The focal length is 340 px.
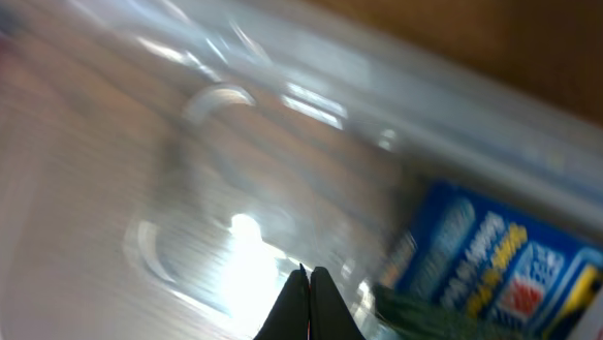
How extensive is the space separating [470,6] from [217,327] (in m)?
0.192

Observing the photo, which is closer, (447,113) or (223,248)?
(447,113)

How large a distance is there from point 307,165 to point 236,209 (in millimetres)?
41

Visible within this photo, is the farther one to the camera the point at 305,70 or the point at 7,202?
the point at 7,202

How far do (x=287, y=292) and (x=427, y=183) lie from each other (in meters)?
0.097

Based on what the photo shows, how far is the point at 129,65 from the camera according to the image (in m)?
0.165

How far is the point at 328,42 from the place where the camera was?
15.0 cm

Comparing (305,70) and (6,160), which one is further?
(6,160)

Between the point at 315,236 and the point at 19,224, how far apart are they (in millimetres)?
162

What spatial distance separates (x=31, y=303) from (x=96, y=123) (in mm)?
109

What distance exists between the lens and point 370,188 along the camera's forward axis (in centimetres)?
15.3

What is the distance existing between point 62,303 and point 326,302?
18.3 centimetres

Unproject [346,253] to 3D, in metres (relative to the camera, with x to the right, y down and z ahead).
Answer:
(0.021, 0.040, 0.158)

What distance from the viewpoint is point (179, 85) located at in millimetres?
163

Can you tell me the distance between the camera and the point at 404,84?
0.147 metres

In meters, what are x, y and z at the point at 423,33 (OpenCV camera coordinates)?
(0.053, -0.059, 0.144)

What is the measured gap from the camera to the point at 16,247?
0.608 feet

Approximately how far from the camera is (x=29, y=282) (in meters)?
0.186

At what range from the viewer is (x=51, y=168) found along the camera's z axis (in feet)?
0.582

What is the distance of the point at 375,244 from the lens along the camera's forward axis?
15.6 centimetres

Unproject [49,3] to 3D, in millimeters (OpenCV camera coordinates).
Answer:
(-125, -83, 168)
